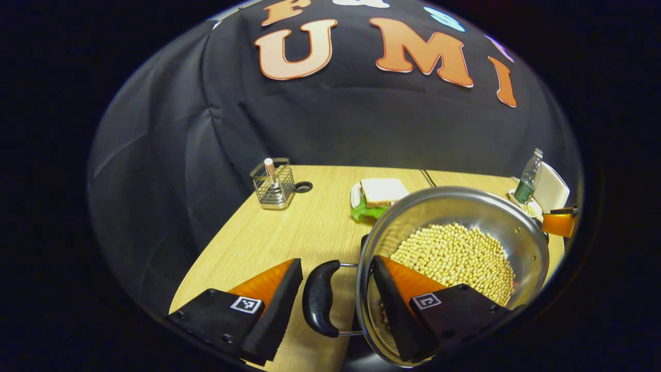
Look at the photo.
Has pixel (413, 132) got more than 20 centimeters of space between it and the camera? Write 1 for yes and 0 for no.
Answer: 1
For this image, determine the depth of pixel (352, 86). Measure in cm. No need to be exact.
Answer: 41 centimeters
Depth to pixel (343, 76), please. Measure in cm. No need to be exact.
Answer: 39 centimeters
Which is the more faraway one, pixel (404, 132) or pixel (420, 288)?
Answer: Pixel (404, 132)
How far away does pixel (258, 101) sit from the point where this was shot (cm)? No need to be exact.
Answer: 50 centimeters
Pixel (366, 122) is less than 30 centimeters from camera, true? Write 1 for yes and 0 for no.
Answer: 0
